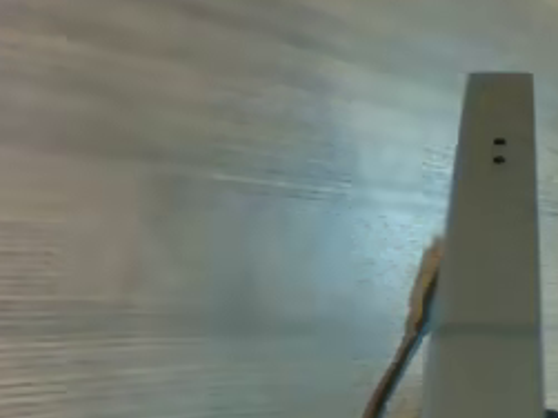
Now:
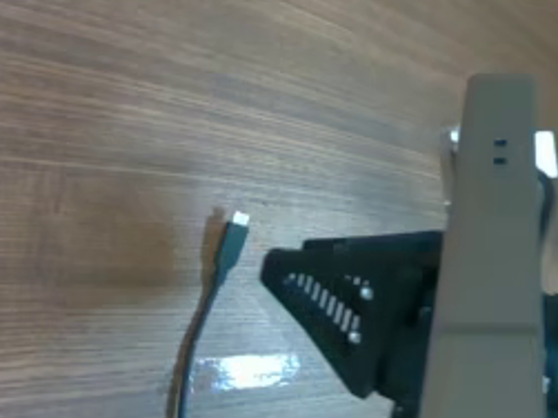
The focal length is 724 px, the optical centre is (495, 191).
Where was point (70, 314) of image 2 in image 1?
[256, 371]
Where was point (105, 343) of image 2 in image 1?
[289, 404]
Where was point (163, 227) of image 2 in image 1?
[374, 263]
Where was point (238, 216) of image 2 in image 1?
hidden
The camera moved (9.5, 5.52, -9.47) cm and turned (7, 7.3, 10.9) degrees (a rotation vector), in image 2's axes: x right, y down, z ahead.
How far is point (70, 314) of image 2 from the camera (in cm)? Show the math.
Match in image 1: (256, 371)
Lens distortion: small
With the camera's turn undone = (256, 371) rotated by (-7, -7.3, -10.9) degrees = (188, 536)
Disparity in y = 536 - 314 = 222 px
Pixels from centre = 536 - 191 = 345 px
Depth = (focal length × move down - pixels from centre × move ahead) / disparity = (724 × 5.52 - 345 × (-9.47)) / 222 = (3996.48 - (-3267.15)) / 222 = 7263.63 / 222 = 32.7 cm
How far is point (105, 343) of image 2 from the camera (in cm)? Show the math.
Match in image 1: (289, 404)
Lens distortion: small
With the camera's turn undone = (289, 404) rotated by (-7, -7.3, -10.9) degrees = (230, 564)
Disparity in y = 564 - 343 = 221 px
Pixels from centre = 564 - 191 = 373 px
Depth = (focal length × move down - pixels from centre × move ahead) / disparity = (724 × 5.52 - 373 × (-9.47)) / 221 = (3996.48 - (-3532.31)) / 221 = 7528.79 / 221 = 34.1 cm
